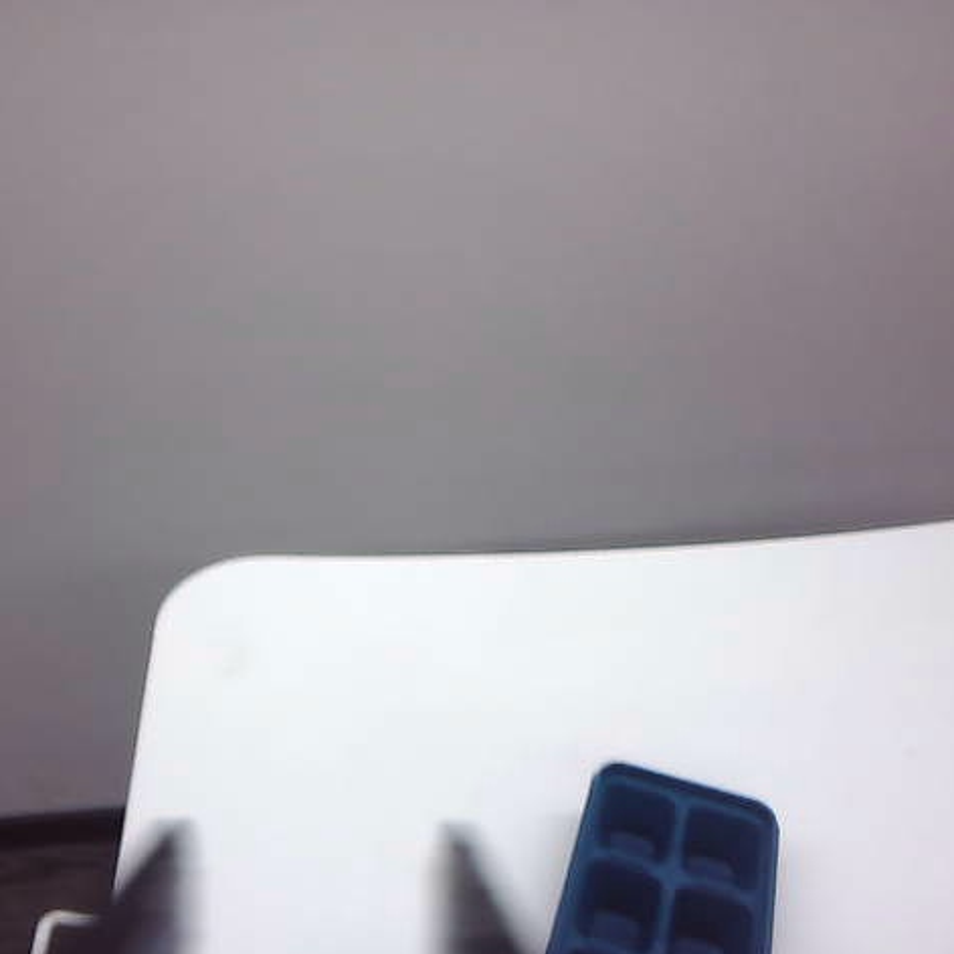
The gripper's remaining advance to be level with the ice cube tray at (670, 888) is 5.4 inches.
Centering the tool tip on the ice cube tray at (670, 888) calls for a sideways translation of 3.8 inches right.
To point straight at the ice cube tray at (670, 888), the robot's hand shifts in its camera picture down.
